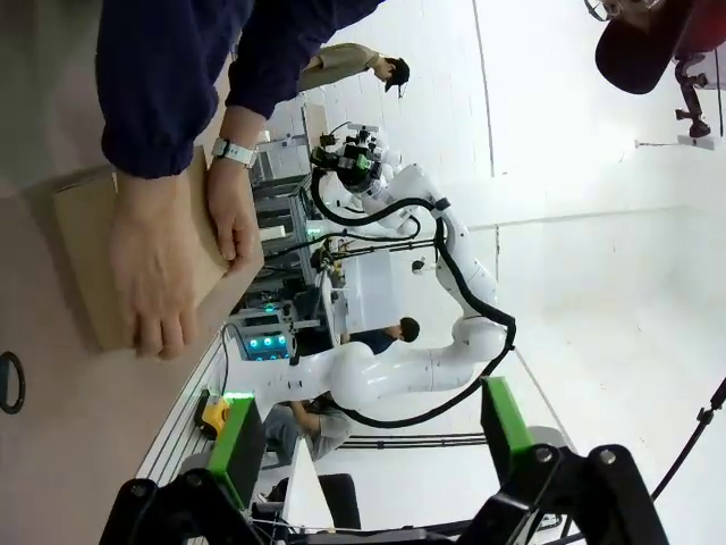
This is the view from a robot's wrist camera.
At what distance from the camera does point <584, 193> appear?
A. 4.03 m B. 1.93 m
A.
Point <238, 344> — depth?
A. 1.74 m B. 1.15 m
B.
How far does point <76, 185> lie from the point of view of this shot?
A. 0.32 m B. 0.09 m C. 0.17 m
A.
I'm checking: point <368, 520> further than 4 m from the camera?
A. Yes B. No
B.
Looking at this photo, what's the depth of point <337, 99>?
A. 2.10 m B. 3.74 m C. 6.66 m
B.
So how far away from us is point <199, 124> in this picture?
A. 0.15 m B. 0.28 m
B.
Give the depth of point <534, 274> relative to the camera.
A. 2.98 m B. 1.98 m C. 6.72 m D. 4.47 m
D.
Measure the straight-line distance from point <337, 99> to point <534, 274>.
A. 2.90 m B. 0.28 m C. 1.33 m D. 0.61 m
A.
